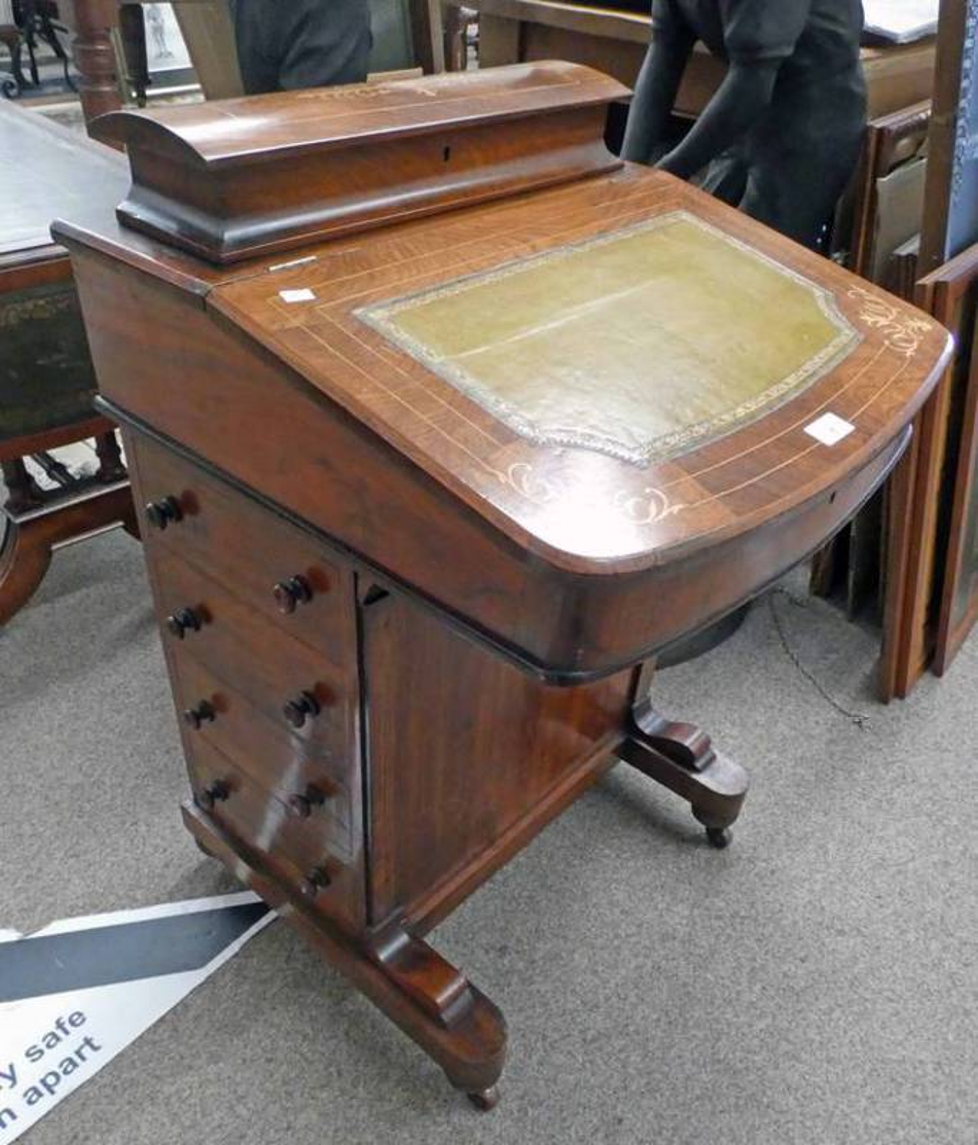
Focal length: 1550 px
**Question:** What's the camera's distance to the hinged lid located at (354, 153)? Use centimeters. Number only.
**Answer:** 128.5

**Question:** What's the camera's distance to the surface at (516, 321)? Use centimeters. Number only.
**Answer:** 122.2

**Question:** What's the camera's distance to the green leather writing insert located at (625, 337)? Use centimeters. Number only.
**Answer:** 123.0

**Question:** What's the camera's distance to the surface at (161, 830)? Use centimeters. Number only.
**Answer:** 186.4

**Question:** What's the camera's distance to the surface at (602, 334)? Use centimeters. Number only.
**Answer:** 122.7

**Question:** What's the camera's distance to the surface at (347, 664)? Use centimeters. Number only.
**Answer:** 134.1

